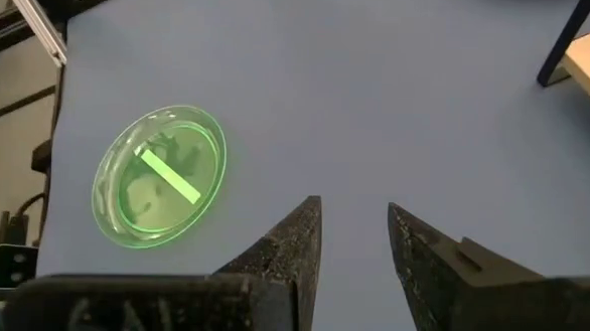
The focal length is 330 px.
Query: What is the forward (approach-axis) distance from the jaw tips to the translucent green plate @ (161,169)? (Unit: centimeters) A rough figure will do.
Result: Looks like 23 cm.
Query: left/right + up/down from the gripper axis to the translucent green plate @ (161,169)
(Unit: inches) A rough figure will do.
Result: You'd move 7 in to the left and 3 in down.
